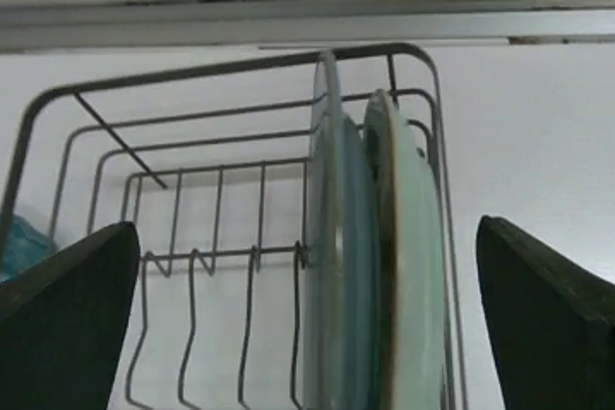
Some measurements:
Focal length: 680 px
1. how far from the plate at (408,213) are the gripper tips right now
About 9.6 centimetres
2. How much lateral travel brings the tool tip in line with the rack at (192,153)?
Left: 9.5 centimetres
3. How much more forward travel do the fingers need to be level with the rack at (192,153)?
About 23.9 centimetres
